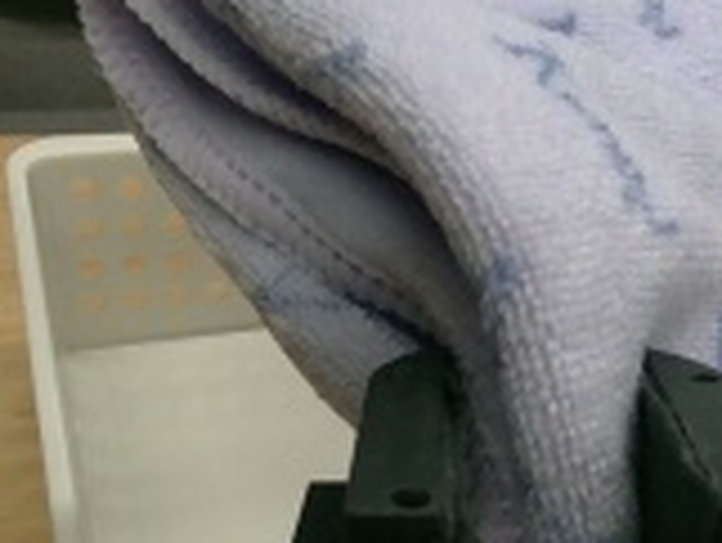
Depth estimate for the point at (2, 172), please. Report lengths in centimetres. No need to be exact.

About 46 centimetres from the camera.

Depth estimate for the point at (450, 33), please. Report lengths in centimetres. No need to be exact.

About 10 centimetres from the camera.

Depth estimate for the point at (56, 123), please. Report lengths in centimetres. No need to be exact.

About 156 centimetres from the camera.

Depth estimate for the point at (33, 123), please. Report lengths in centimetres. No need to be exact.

About 155 centimetres from the camera.

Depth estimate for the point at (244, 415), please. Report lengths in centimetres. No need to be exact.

About 35 centimetres from the camera.

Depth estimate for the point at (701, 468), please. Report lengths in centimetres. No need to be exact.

About 8 centimetres from the camera.

